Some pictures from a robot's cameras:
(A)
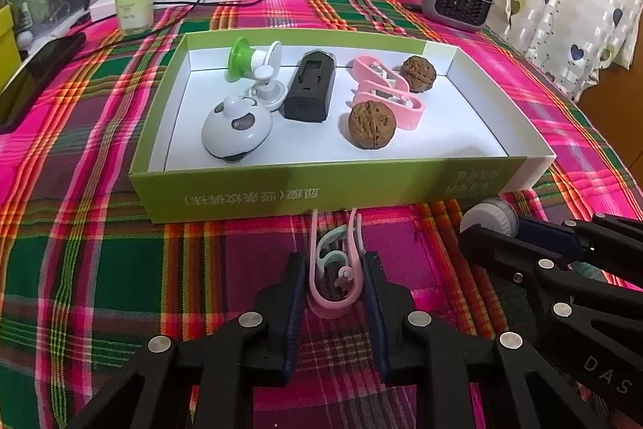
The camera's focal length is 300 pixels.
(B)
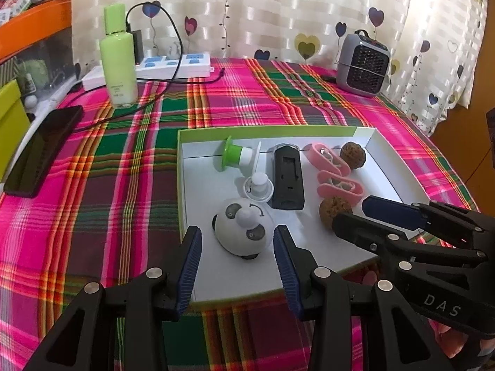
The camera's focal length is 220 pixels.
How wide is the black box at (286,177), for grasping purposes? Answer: approximately 26 mm
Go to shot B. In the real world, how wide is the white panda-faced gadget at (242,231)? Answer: approximately 42 mm
